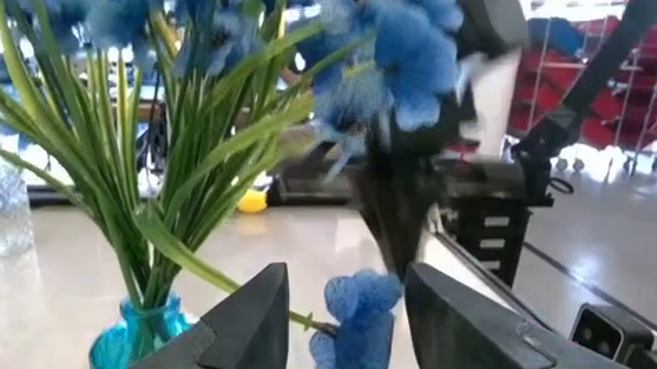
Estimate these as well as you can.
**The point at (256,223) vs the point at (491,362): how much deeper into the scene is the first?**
Roughly 59.3cm.

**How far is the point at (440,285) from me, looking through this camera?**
Estimated at 9.1cm.

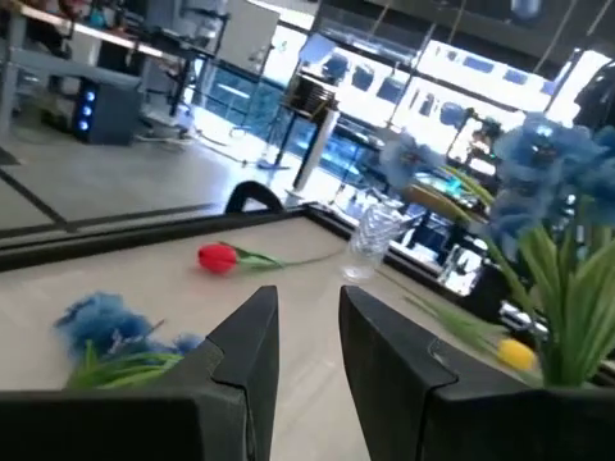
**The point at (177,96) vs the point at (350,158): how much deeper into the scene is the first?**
Roughly 62.8cm.

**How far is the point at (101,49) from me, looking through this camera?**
Estimated at 336.4cm.

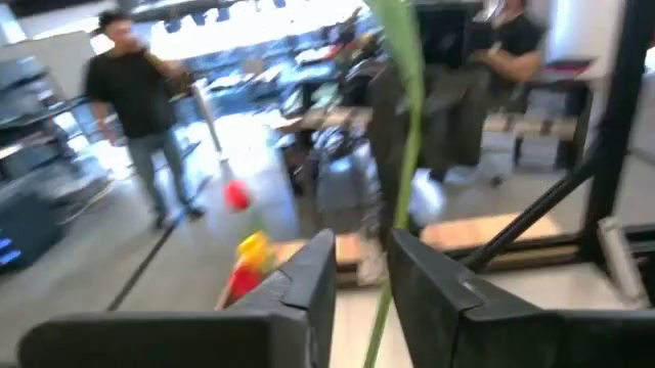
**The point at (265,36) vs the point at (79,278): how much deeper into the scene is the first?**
Roughly 121.2cm.

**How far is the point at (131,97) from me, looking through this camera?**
Estimated at 225.7cm.

